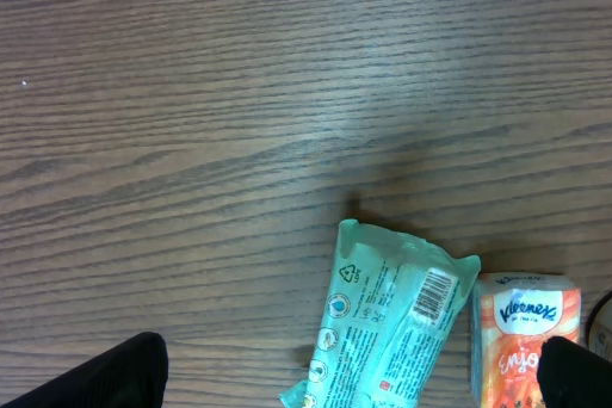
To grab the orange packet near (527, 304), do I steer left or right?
right
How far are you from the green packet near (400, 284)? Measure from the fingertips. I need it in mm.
111
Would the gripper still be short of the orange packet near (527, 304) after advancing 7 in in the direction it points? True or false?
false
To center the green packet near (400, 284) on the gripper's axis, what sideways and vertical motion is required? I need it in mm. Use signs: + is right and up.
(23, -48)
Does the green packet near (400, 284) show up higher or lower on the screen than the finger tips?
higher
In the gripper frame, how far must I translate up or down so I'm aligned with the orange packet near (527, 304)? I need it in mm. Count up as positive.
-52
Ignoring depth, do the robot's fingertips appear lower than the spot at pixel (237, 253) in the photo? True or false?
true
